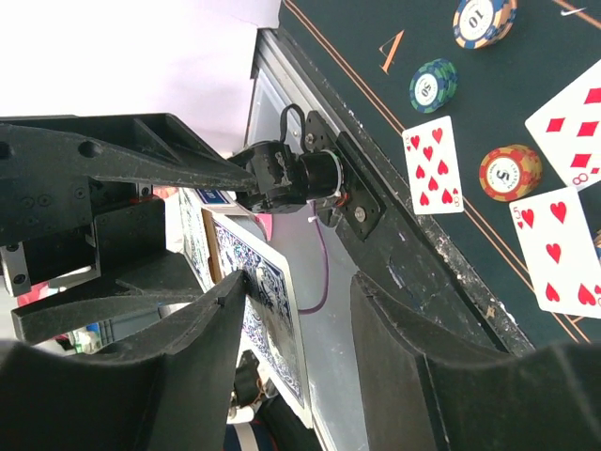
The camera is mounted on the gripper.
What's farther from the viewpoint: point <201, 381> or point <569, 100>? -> point <569, 100>
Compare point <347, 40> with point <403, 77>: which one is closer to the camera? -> point <403, 77>
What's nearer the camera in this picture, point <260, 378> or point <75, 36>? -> point <75, 36>
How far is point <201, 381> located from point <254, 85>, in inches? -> 27.8
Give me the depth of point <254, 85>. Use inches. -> 28.0
